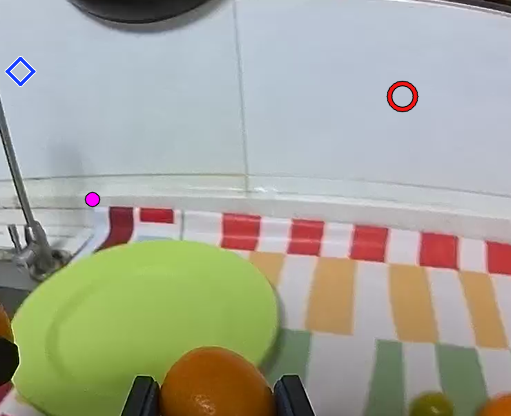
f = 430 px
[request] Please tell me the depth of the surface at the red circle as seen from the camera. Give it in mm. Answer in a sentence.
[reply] The camera sees the surface at the red circle at a depth of 385 millimeters.
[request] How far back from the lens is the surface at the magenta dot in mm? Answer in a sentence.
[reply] The distance between the lens and the surface at the magenta dot is 484 millimeters.
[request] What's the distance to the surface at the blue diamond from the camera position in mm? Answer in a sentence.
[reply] From the lens, the surface at the blue diamond is about 438 millimeters away.
